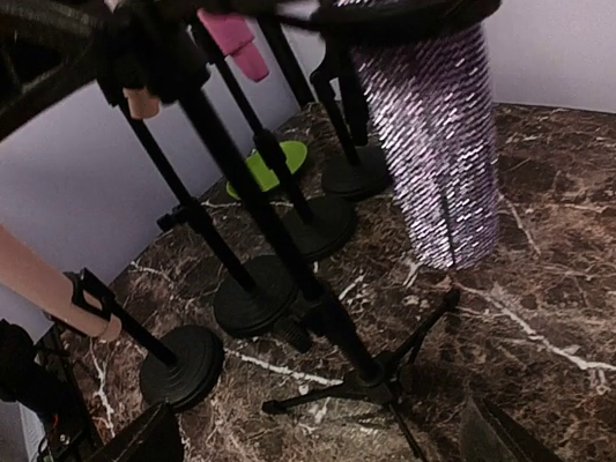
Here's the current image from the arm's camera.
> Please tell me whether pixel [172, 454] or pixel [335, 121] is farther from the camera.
Pixel [335, 121]
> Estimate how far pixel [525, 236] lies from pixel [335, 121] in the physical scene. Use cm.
27.2 cm
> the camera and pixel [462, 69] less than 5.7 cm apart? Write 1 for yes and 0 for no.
0
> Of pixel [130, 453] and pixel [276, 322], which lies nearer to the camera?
Pixel [130, 453]
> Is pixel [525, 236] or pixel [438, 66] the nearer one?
Pixel [438, 66]
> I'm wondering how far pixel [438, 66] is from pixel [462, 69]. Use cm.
0.7 cm
